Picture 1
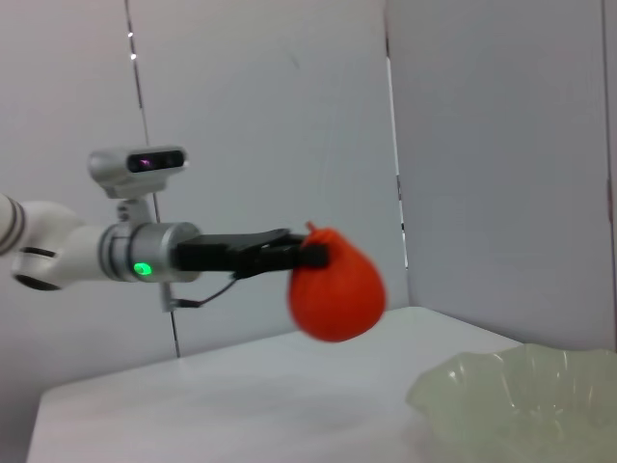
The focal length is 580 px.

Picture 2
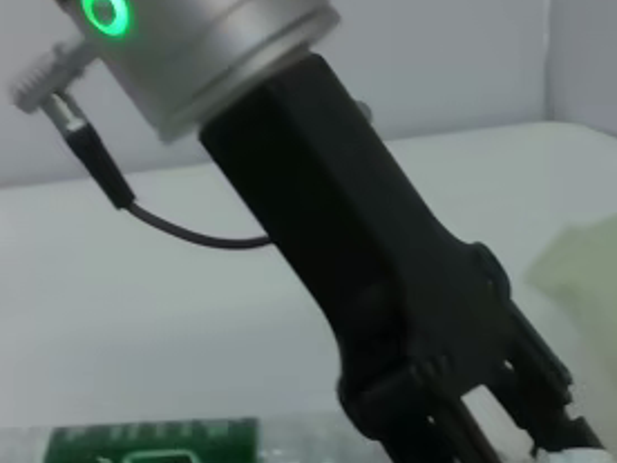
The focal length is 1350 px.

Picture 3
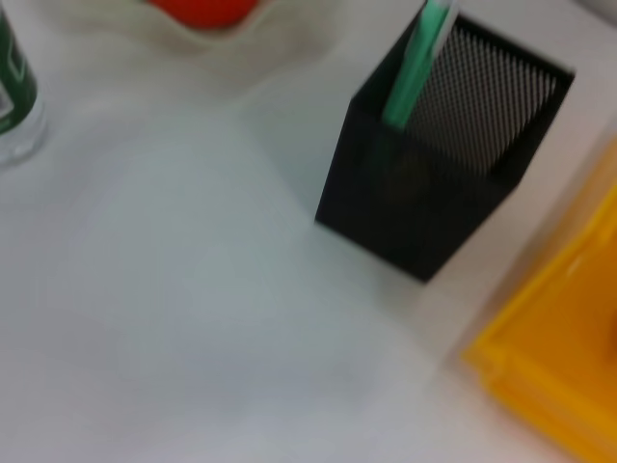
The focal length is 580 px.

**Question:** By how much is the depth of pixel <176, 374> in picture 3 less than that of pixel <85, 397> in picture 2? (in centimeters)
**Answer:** 25.3 cm.

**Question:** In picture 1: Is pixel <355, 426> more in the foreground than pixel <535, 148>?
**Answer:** Yes.

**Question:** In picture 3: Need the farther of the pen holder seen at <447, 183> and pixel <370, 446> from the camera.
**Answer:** Pixel <370, 446>.

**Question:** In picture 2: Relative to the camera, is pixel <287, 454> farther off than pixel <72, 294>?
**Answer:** No.

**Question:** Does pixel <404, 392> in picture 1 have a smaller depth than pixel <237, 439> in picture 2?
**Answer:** No.

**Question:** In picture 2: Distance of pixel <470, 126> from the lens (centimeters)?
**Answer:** 96.7 cm.

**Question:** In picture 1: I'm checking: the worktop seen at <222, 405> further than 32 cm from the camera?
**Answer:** Yes.

